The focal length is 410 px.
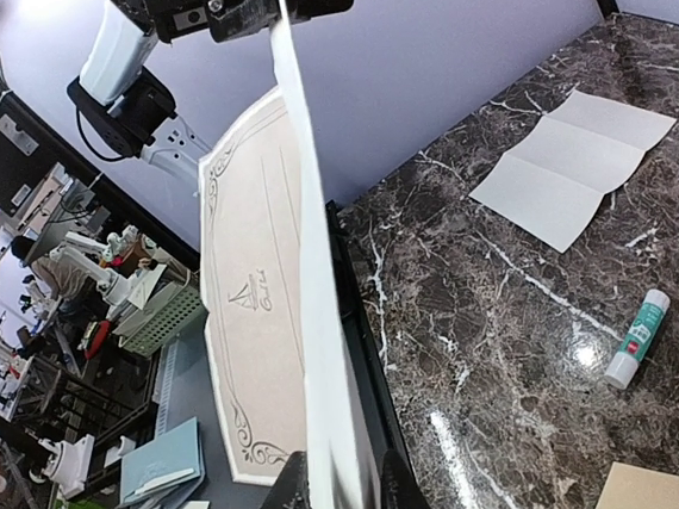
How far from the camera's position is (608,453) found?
248 mm

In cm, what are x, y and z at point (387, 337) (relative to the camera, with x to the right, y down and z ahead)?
(5.8, 10.1, 48.7)

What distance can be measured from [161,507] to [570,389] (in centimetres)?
59.1

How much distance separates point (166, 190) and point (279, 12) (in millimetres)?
690

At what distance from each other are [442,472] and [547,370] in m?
0.14

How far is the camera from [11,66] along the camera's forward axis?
1.697 feet

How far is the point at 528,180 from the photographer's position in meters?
0.48

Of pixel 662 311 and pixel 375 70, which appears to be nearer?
pixel 662 311

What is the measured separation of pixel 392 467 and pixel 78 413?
3.22 m

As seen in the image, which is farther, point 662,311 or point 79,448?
point 79,448

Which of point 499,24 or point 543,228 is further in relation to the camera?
point 499,24

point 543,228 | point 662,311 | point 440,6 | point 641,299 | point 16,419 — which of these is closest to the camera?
point 662,311

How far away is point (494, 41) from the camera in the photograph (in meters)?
0.64

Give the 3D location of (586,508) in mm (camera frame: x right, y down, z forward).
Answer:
(190, 195, 232)

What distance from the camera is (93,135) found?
0.63 meters

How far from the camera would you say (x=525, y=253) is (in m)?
0.43

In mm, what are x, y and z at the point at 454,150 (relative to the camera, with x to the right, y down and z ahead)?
(188, -170, 639)

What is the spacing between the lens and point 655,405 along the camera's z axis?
0.24 metres

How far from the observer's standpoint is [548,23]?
2.050ft

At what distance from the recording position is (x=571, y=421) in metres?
0.29

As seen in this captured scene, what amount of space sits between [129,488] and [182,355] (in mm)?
303

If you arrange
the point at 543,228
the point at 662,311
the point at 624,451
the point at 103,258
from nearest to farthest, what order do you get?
1. the point at 624,451
2. the point at 662,311
3. the point at 543,228
4. the point at 103,258

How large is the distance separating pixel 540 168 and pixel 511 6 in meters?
0.36
